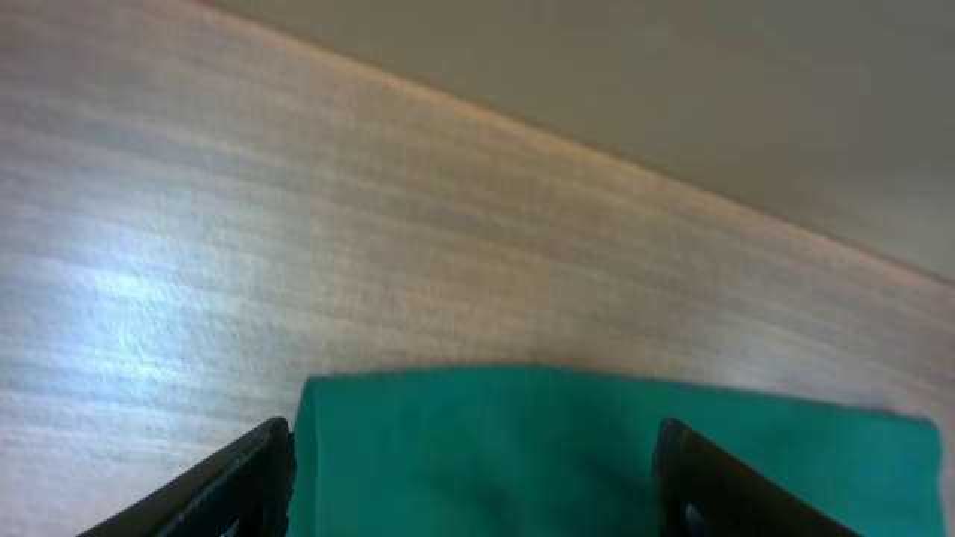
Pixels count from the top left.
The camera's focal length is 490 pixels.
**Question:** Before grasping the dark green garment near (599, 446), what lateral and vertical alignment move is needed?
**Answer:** 7.9cm right / 17.1cm down

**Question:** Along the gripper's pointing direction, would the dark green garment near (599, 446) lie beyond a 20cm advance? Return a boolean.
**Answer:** false

